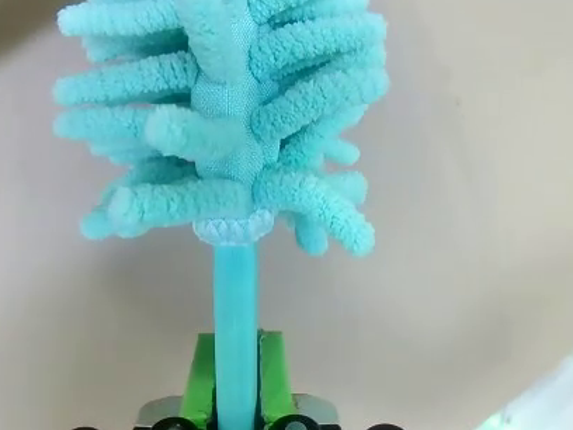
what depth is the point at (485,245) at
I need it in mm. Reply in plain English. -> Around 380 millimetres.
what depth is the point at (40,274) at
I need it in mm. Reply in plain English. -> Around 309 millimetres.
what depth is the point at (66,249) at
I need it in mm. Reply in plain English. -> Around 312 millimetres.
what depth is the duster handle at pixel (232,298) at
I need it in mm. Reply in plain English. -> Around 114 millimetres.
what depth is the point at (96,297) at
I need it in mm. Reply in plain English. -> Around 320 millimetres.
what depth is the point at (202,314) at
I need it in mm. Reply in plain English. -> Around 338 millimetres.
